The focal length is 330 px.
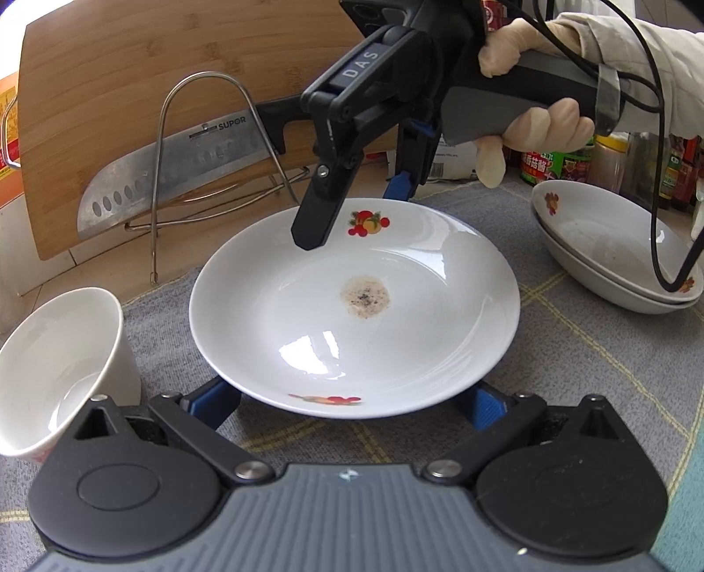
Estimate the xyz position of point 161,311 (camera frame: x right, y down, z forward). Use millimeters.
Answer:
(-131, 12, 202)

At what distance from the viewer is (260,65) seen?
0.223 metres

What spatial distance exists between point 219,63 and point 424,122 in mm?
187

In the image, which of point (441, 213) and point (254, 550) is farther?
point (441, 213)

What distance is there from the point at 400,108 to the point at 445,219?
8.5 centimetres

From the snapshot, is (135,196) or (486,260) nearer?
(486,260)

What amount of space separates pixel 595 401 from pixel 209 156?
271 mm

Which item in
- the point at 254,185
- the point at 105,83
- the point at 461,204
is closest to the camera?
the point at 105,83

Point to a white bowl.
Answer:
[56, 365]

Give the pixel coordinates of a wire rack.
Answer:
(155,176)

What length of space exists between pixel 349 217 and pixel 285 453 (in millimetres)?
161

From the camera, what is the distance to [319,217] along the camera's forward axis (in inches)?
5.70

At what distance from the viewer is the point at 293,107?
22.9 centimetres

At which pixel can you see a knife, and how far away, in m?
(176, 171), 0.212 m

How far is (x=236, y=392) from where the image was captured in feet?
0.405

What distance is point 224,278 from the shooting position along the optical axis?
16.8 centimetres

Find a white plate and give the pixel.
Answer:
[352,316]

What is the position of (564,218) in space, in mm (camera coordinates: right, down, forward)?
(201, -71, 251)

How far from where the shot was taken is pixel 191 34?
7.40 inches

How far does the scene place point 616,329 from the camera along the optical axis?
0.166 metres

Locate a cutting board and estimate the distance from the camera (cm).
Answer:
(155, 66), 18.3 cm

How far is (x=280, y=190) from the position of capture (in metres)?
0.353
